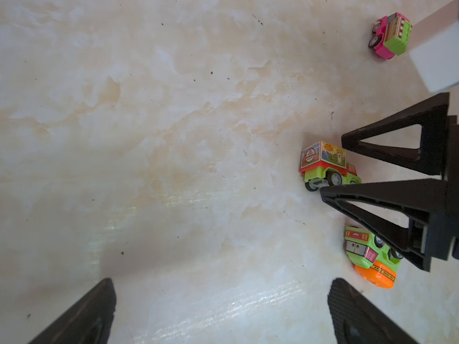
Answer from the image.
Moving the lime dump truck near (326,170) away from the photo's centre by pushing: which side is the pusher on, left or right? left
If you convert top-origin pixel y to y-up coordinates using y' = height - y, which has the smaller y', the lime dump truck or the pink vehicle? the lime dump truck
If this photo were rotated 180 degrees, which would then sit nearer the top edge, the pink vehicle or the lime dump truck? the lime dump truck
